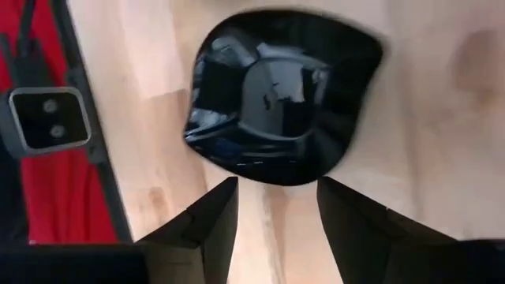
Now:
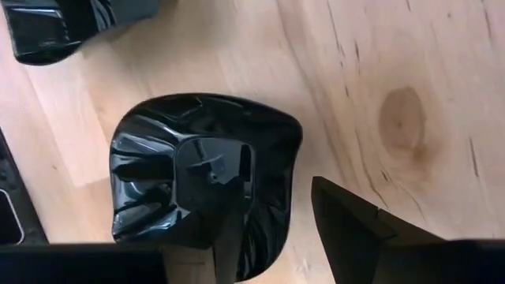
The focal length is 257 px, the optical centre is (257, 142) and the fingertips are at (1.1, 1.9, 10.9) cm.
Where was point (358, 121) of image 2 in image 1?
[434, 60]
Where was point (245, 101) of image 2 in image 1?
[334, 20]
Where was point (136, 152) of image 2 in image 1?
[220, 62]
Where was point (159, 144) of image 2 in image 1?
[242, 58]
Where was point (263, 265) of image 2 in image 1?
[315, 175]
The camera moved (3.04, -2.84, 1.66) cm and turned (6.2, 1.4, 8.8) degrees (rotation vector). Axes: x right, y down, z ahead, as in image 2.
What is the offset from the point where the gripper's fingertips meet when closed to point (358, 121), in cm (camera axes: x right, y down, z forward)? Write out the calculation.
Match in image 1: (434, 60)
Lens distortion: small
With the camera's turn undone = (434, 60) rotated by (-6.2, -1.4, -8.8) degrees = (408, 67)
Parallax in y = 67 − 121 = -54 px
Pixels from centre = 67 − 142 = -75 px
Depth = (focal length × move down − pixels from centre × move ahead) ÷ parallax = (257 × (-2.84) − (-75) × 1.66) ÷ (-54) = (-729.88 − (-124.5)) ÷ (-54) = -605.38 ÷ (-54) = 11.2 cm
Right of the camera = (x − centre x) × depth ÷ focal length = (358 − 257) × 11.2 ÷ 257 = 4.4 cm
Down from the camera = (y − centre y) × depth ÷ focal length = (121 − 142) × 11.2 ÷ 257 = -0.9 cm
From the fingertips = (right, down, depth) − fingertips = (4.4, -0.9, 11.2) − (1.1, 1.9, 10.9) = (3.3, -2.8, 0.3) cm
Would closing now pinch that exact spot? no
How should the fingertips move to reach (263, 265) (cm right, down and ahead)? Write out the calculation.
Match in image 1: (315, 175)
Lens distortion: small
With the camera's turn undone = (315, 175) rotated by (-6.2, -1.4, -8.8) degrees = (316, 194)
Parallax in y = 194 − 265 = -71 px
Pixels from centre = 194 − 142 = 52 px
Depth = (focal length × move down − pixels from centre × move ahead) ÷ parallax = (257 × (-2.84) − 52 × 1.66) ÷ (-71) = (-729.88 − 86.32) ÷ (-71) = -816.2 ÷ (-71) = 11.5 cm
Right of the camera = (x − centre x) × depth ÷ focal length = (263 − 257) × 11.5 ÷ 257 = 0.3 cm
Down from the camera = (y − centre y) × depth ÷ focal length = (265 − 142) × 11.5 ÷ 257 = 5.5 cm
From the fingertips = (right, down, depth) − fingertips = (0.3, 5.5, 11.5) − (1.1, 1.9, 10.9) = (-0.8, 3.6, 0.6) cm
Would closing now pinch that exact spot? no
